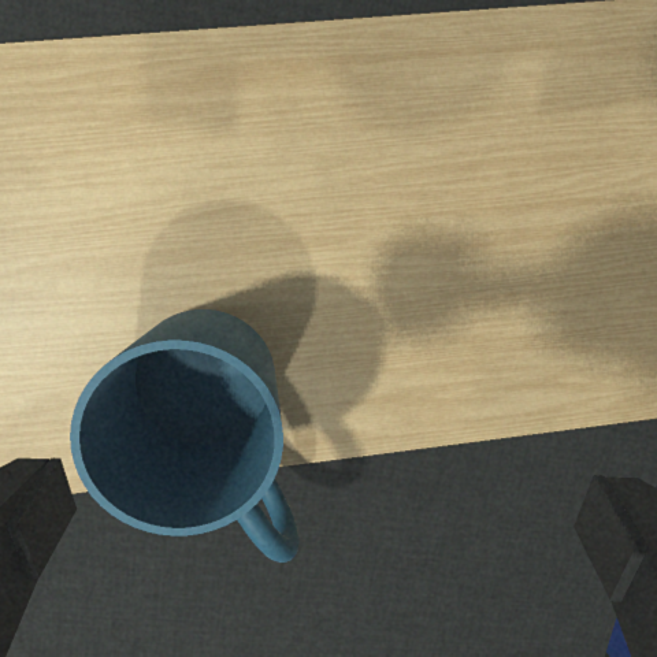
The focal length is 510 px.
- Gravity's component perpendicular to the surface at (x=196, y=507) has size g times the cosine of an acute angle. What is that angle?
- 89 deg
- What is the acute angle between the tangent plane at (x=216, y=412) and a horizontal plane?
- 0 deg
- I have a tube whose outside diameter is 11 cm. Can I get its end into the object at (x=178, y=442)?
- nope
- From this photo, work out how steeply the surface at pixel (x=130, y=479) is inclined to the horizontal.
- 89 deg
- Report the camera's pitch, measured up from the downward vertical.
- 13 deg
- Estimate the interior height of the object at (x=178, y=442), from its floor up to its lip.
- 7 cm
